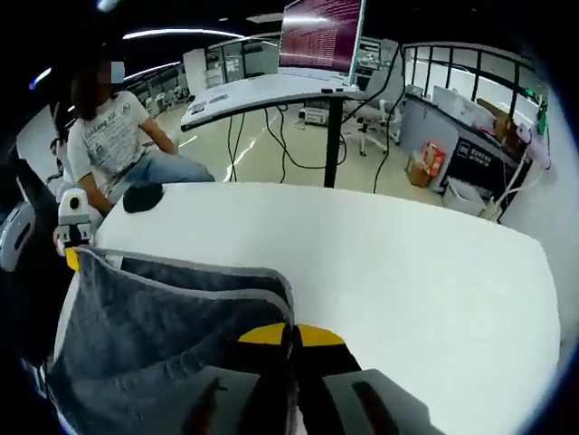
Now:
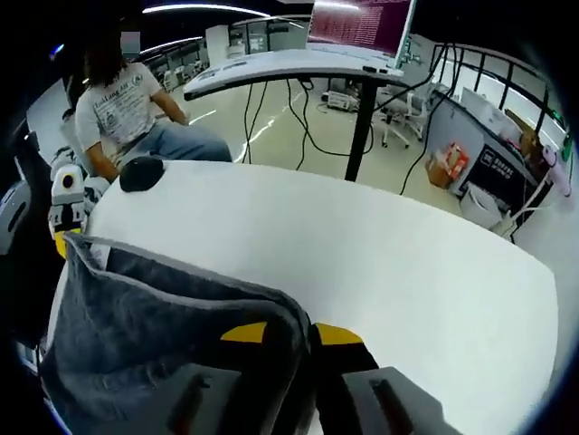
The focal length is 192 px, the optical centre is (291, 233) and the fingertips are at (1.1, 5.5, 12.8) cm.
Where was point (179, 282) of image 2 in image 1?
[187, 278]
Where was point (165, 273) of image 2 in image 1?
[173, 272]
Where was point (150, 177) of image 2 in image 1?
[151, 198]
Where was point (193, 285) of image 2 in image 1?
[199, 278]
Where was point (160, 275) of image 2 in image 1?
[169, 274]
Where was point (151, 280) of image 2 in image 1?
[163, 279]
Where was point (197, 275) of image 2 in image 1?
[201, 270]
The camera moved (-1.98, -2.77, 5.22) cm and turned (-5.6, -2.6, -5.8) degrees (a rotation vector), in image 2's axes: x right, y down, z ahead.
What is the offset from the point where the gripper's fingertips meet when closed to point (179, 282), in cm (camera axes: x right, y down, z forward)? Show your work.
Same point in image 1: (187, 278)
Lens distortion: too large to triangulate
Depth ≈ 13.8 cm
Right of the camera ≈ -9.4 cm
Down from the camera ≈ 4.1 cm
Offset = (right, down, depth) - fingertips = (-9.4, 4.1, 13.8) - (1.1, 5.5, 12.8) = (-10.5, -1.4, 1.0) cm
Between the fingers? no
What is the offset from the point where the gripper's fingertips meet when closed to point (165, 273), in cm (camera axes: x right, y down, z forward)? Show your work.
Same point in image 1: (173, 272)
Lens distortion: too large to triangulate
Depth ≈ 14.2 cm
Right of the camera ≈ -11.3 cm
Down from the camera ≈ 3.5 cm
Offset = (right, down, depth) - fingertips = (-11.3, 3.5, 14.2) - (1.1, 5.5, 12.8) = (-12.4, -2.0, 1.4) cm
Between the fingers? no
